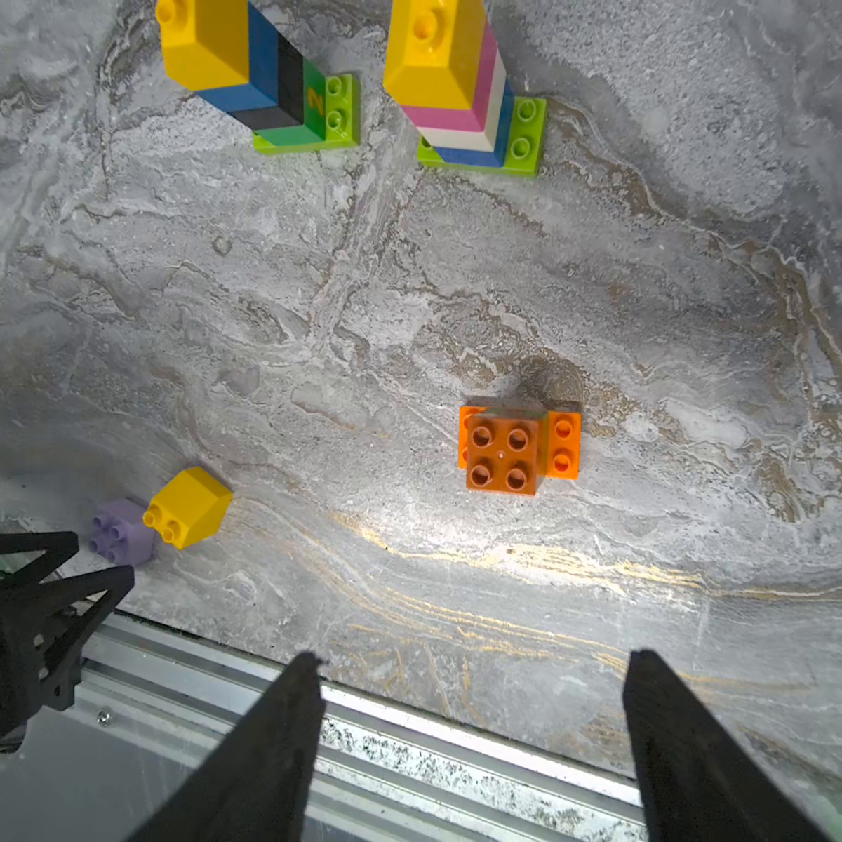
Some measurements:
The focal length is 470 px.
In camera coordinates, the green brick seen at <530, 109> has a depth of 22.8 cm.
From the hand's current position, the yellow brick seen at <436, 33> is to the left.
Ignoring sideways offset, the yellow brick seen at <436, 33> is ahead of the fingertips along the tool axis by 12.1 cm.
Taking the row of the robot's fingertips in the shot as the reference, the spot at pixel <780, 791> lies below it.
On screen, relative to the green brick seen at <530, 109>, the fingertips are lower.
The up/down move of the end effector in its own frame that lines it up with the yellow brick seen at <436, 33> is 12.1 cm up.
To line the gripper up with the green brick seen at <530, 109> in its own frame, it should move 2.3 cm to the right and 10.8 cm up.
